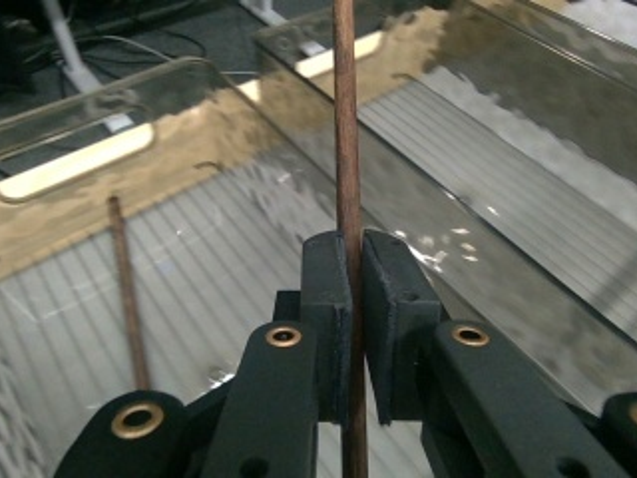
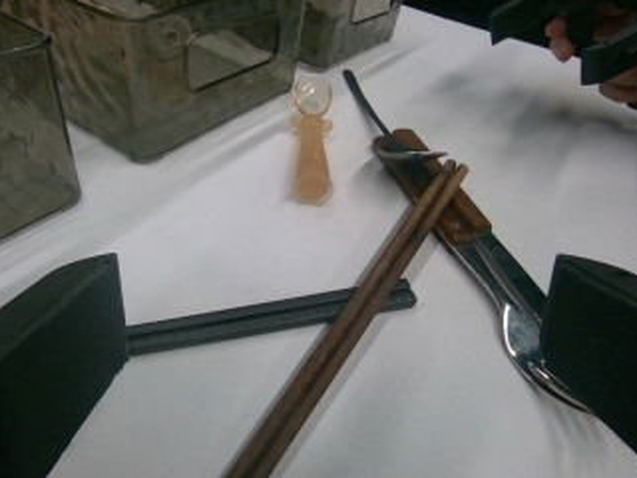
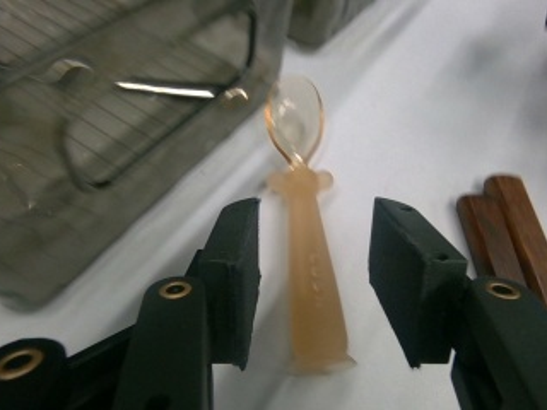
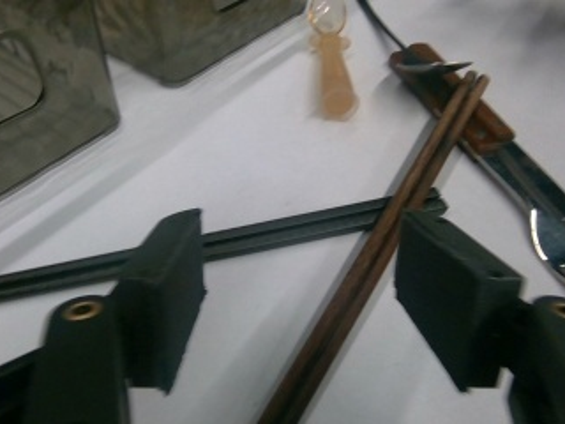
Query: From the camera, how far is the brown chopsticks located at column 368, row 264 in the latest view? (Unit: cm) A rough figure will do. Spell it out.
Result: fifteen centimetres
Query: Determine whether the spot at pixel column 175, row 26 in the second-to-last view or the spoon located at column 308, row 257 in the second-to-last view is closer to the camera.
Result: the spot at pixel column 175, row 26 in the second-to-last view
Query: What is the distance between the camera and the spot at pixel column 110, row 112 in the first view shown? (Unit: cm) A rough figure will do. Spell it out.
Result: twenty-two centimetres
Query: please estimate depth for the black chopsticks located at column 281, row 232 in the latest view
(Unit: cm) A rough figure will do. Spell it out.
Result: sixteen centimetres
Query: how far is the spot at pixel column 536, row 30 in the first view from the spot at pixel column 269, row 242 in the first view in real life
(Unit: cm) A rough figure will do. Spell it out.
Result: twenty-three centimetres
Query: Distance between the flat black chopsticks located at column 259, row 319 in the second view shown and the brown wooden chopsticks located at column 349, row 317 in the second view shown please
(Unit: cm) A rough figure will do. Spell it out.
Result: four centimetres
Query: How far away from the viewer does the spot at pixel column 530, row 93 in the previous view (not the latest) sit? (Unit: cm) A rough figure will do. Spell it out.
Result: twenty-three centimetres
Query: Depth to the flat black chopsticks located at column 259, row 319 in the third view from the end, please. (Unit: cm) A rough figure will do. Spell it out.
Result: seventeen centimetres
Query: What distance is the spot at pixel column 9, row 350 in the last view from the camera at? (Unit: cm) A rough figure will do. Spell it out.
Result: twelve centimetres
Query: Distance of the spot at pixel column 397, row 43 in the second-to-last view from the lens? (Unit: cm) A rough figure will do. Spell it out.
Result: twenty-four centimetres
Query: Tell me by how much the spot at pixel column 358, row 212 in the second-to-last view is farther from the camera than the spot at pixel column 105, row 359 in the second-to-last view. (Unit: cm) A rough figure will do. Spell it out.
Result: ten centimetres
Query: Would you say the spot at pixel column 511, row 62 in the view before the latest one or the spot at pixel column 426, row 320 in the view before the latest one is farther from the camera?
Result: the spot at pixel column 511, row 62 in the view before the latest one
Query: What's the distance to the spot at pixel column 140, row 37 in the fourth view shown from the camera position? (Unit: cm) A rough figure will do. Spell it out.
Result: twenty-one centimetres
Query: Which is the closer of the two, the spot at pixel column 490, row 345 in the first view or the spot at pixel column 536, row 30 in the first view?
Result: the spot at pixel column 490, row 345 in the first view
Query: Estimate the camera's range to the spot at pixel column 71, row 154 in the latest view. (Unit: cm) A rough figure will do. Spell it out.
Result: eighteen centimetres
